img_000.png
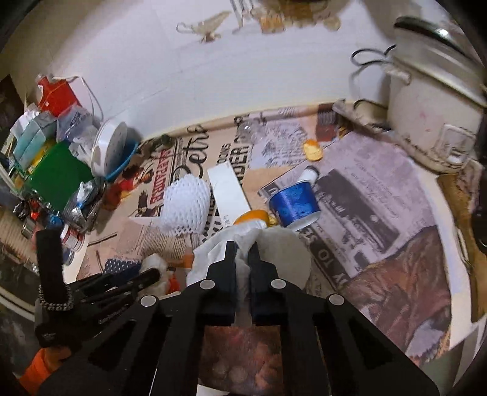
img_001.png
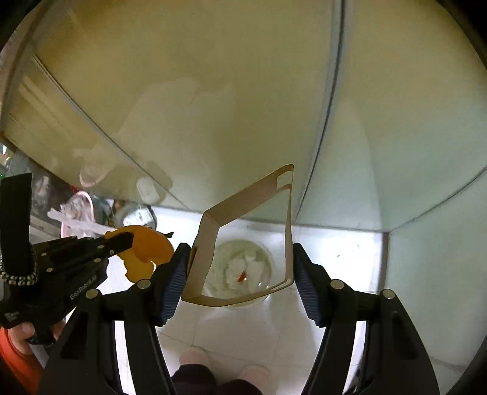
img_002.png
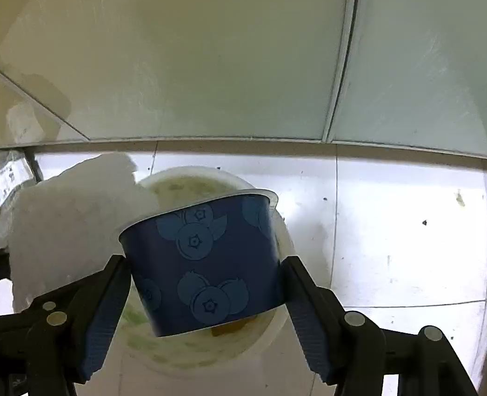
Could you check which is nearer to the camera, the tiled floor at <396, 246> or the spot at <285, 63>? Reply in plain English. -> The spot at <285, 63> is nearer.
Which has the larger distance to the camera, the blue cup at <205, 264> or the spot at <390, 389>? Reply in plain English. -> The spot at <390, 389> is the farther one.
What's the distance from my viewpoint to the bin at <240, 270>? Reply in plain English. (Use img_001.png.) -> Looks like 54 cm.
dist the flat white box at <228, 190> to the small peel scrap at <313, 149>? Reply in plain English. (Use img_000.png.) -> That's roughly 19 cm.
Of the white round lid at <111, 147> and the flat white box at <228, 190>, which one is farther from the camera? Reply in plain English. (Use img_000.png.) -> The white round lid.
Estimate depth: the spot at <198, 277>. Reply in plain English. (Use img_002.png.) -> Estimated at 9 cm.
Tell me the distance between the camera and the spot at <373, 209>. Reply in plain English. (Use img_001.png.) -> I'd say 35 cm.
